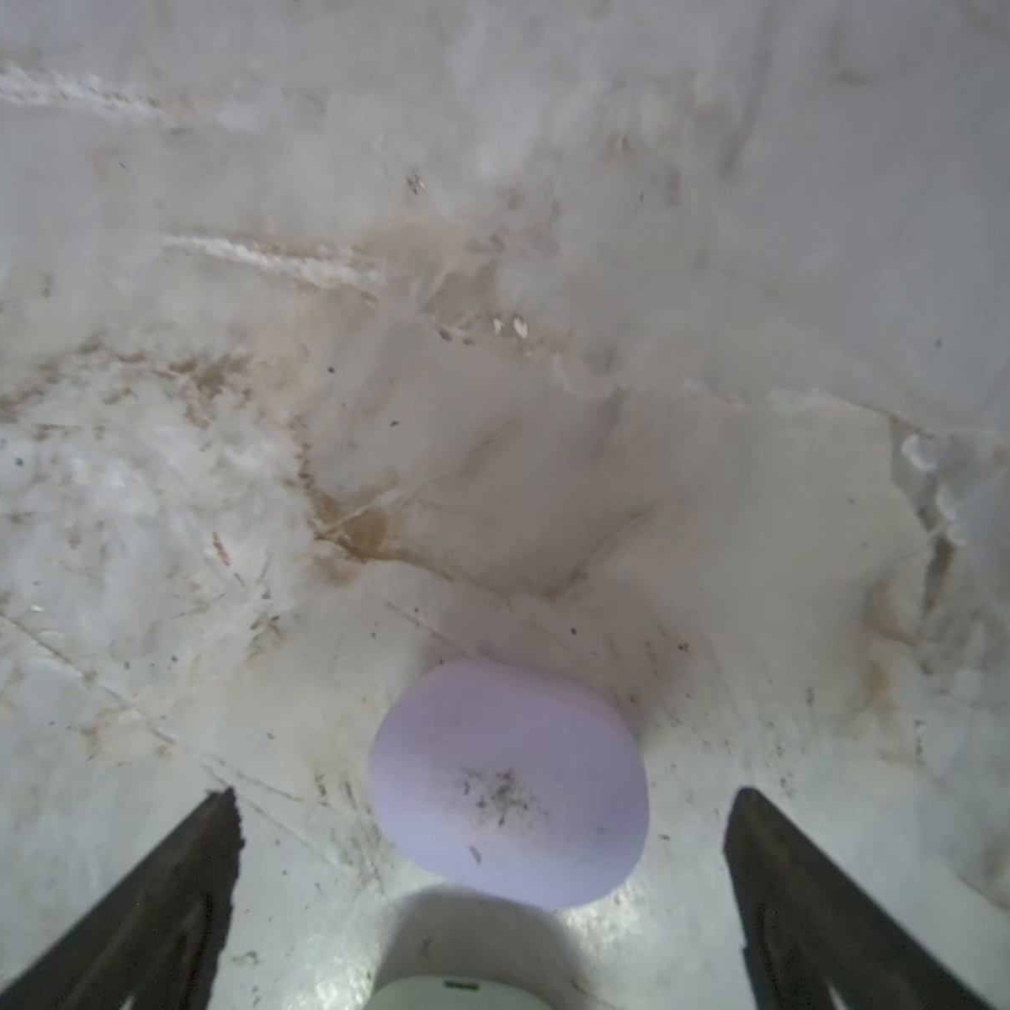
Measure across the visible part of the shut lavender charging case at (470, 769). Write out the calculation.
True span ≈ 5.7 cm
Opposite edges: (373, 742), (648, 821)
Span in pixels = √((648 - 373)² + (821 - 742)²) = 286 px
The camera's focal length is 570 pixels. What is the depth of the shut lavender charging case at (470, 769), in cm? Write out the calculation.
Distance = focal length · true span / span in pixels = 570 · 5.7 / 286 = 11.4 cm
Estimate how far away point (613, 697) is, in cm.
13.6
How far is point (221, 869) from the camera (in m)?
0.09
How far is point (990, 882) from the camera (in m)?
0.12
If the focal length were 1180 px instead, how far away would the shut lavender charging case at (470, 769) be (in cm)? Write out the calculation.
Distance = focal length · true span / span in pixels = 1180 · 5.7 / 286 = 23.5 cm
